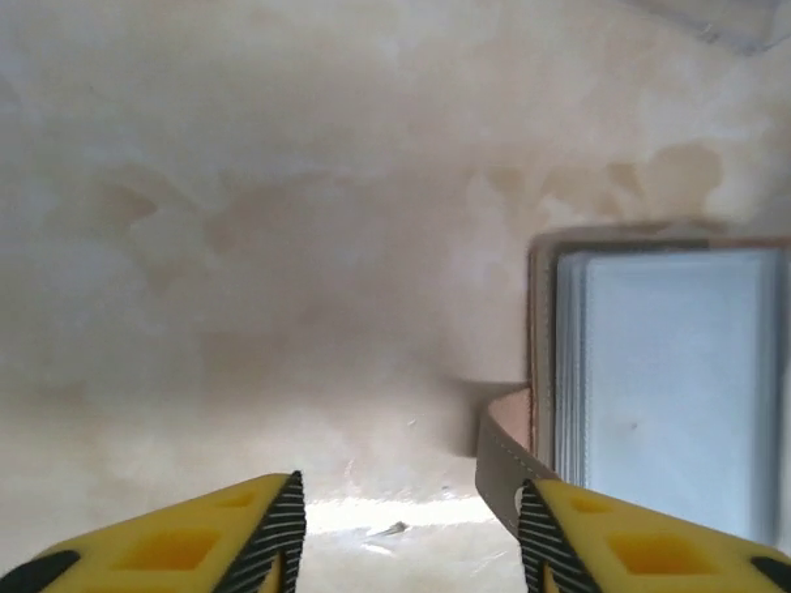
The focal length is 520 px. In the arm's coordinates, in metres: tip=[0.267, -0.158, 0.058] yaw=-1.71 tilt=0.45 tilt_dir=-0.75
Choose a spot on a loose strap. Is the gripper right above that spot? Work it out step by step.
Loose strap: pixel (501, 456)
Going straight down, the gripper lands at: (366, 425)
Error right in the image ≈ 0.026 m
Error up in the image ≈ -0.001 m
Image right, in the arm's axes = (cos(yaw), sin(yaw)) = (cos(-1.71), sin(-1.71)) = (-0.139, -0.990)
Image up, in the arm's axes = (-sin(yaw), cos(yaw)) = (0.990, -0.139)
Move = error right * image right + error up * image up = 0.026 * (-0.139, -0.990) + (-0.001) * (0.990, -0.139) = (-0.005, -0.026) m
New position = tip + move = (0.267, -0.158) + (-0.005, -0.026) = (0.262, -0.184) m
Length of the move = sqrt((-0.005)^2 + (-0.026)^2) = 0.026 m
Lined up (within 0.02 m)? 0.026 >= 0.02, so no
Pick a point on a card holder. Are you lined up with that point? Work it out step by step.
Card holder: pixel (679, 389)
Going straight down, the gripper lands at: (366, 425)
Error right in the image ≈ 0.088 m
Error up in the image ≈ 0.008 m
Image right, in the arm's axes = (cos(yaw), sin(yaw)) = (cos(-1.71), sin(-1.71)) = (-0.139, -0.990)
Image up, in the arm's axes = (-sin(yaw), cos(yaw)) = (0.990, -0.139)
Move = error right * image right + error up * image up = 0.088 * (-0.139, -0.990) + 0.008 * (0.990, -0.139) = (-0.004, -0.088) m
New position = tip + move = (0.267, -0.158) + (-0.004, -0.088) = (0.263, -0.246) m
Length of the move = sqrt((-0.004)^2 + (-0.088)^2) = 0.088 m
Lined up (within 0.02 m)? 0.088 >= 0.02, so no
